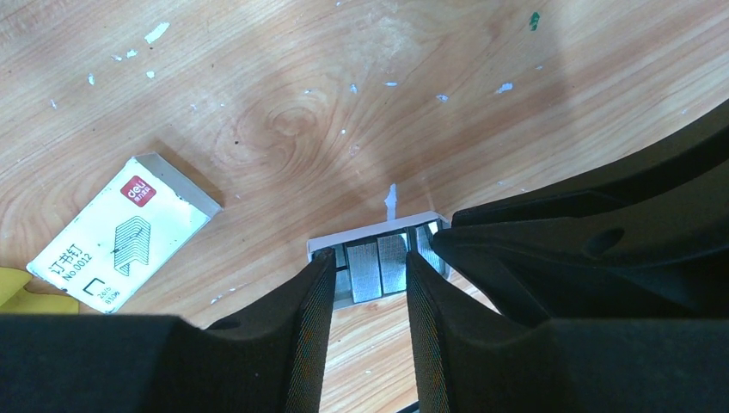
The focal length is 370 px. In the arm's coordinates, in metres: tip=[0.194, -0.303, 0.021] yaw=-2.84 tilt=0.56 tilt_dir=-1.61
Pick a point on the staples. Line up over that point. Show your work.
Staples: at (378, 268)
Spot straight below the gripper: (369, 256)
Error right in the picture ≈ 0.003 m
Error up in the picture ≈ -0.006 m
Picture right, in the arm's axes = (cos(yaw), sin(yaw)) = (cos(-2.84), sin(-2.84)) = (-0.955, -0.297)
Picture up, in the arm's axes = (-sin(yaw), cos(yaw)) = (0.297, -0.955)
Move = error right × picture right + error up × picture up = 0.003 × (-0.955, -0.297) + (-0.006) × (0.297, -0.955) = (-0.005, 0.005) m
Target = tip + move = (0.194, -0.303) + (-0.005, 0.005) = (0.189, -0.298) m
Distance to move = √((-0.005)² + 0.005²) = 0.007 m
Lined up before moving (within 0.02 m)? 0.007 < 0.02, so yes
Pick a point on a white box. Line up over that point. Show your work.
White box: at (121, 231)
Spot straight below the gripper: (369, 256)
Error right in the picture ≈ -0.086 m
Error up in the picture ≈ 0.019 m
Picture right, in the arm's axes = (cos(yaw), sin(yaw)) = (cos(-2.84), sin(-2.84)) = (-0.955, -0.297)
Picture up, in the arm's axes = (-sin(yaw), cos(yaw)) = (0.297, -0.955)
Move = error right × picture right + error up × picture up = -0.086 × (-0.955, -0.297) + 0.019 × (0.297, -0.955) = (0.088, 0.007) m
Target = tip + move = (0.194, -0.303) + (0.088, 0.007) = (0.282, -0.296) m
Distance to move = √(0.088² + 0.007²) = 0.088 m
Lined up before moving (within 0.02 m)? 0.088 ≥ 0.02, so no
